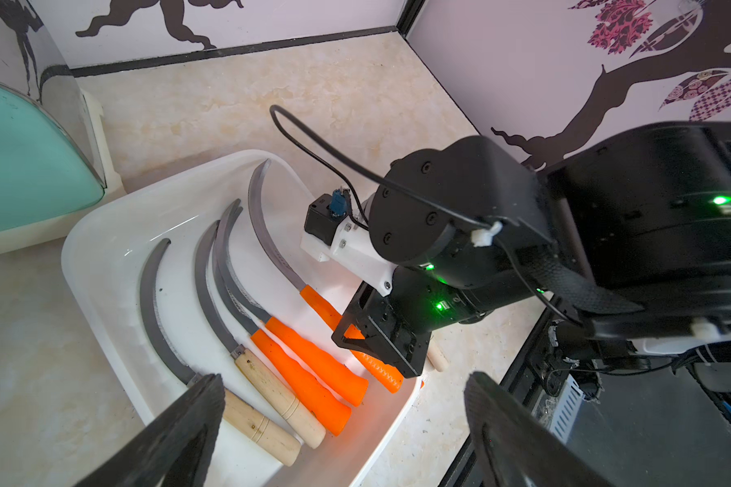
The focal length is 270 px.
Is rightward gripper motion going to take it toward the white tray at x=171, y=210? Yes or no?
no
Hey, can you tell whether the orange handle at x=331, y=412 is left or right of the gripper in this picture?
left
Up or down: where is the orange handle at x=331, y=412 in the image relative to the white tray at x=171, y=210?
down
